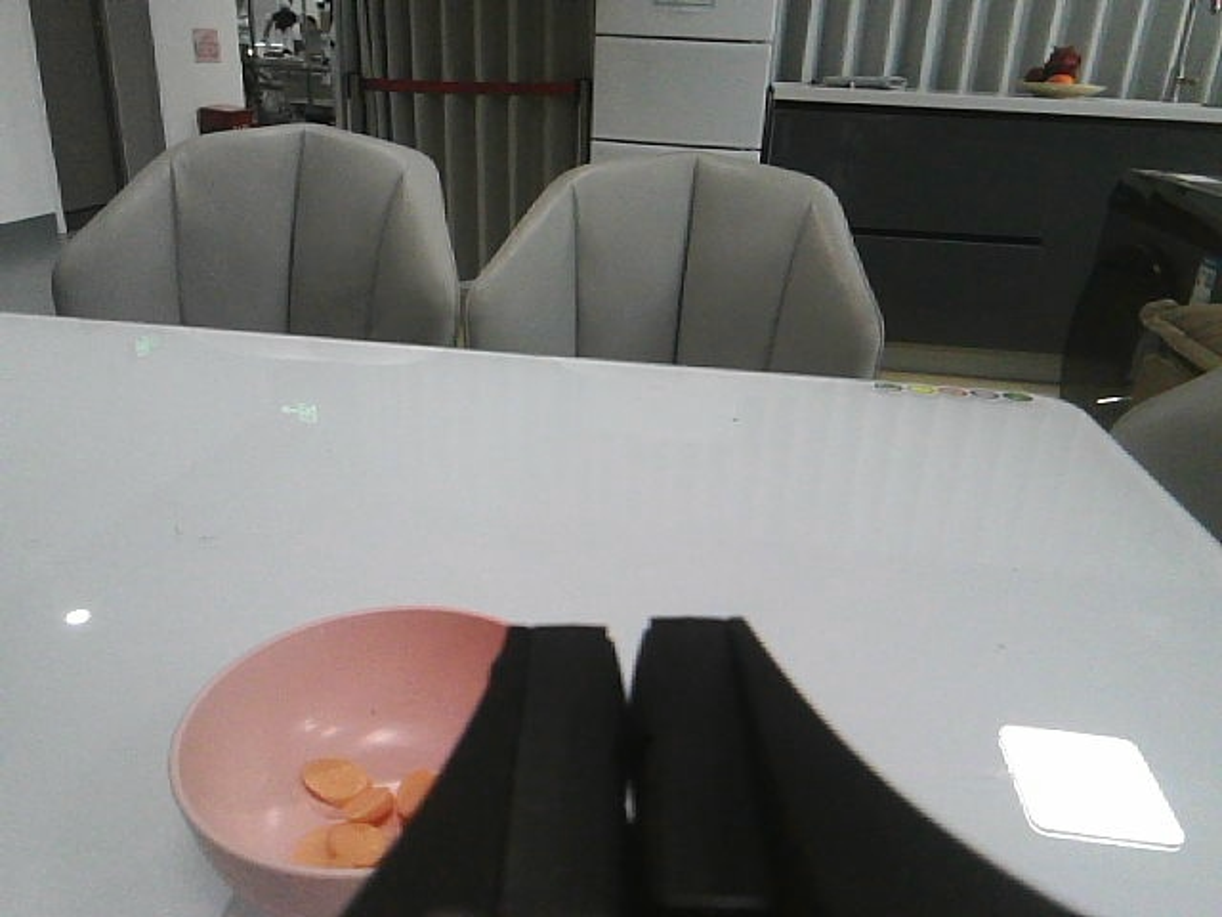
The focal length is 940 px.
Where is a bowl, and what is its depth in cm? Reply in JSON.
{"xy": [379, 688], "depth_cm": 37.7}
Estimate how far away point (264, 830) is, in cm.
33.0
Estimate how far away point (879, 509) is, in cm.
62.0
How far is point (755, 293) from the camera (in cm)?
110.9
